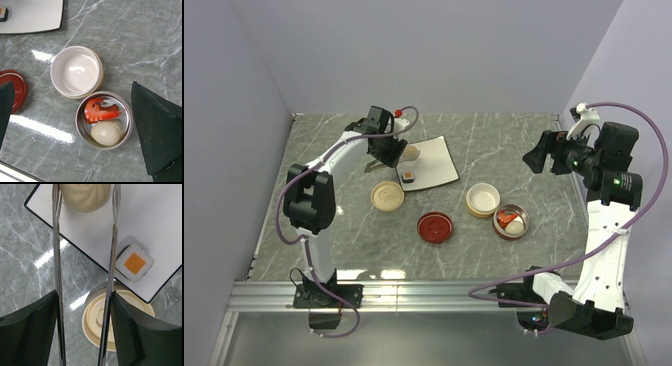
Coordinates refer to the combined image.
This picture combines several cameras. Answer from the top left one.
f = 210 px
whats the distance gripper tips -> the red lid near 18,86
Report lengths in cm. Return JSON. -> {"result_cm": 38.8}
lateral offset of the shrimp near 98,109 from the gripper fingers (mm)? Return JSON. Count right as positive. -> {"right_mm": 45}
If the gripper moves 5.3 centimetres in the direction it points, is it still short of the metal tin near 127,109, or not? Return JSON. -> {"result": true}
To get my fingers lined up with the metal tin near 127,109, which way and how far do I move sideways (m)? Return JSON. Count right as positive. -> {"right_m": 0.107}
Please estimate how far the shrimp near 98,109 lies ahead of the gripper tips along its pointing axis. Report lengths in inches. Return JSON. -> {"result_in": 4.5}
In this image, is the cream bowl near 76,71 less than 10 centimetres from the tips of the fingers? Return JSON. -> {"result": false}
